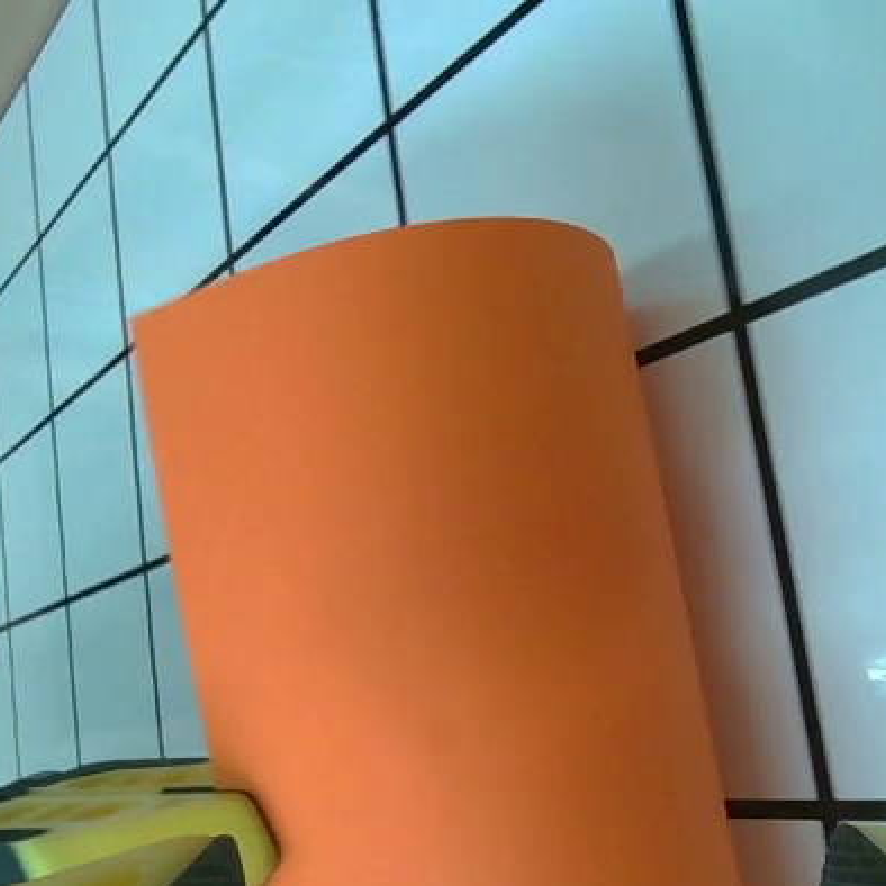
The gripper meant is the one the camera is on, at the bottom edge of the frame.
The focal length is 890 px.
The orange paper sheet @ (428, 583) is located 2.5 inches from the end effector's fingertips.
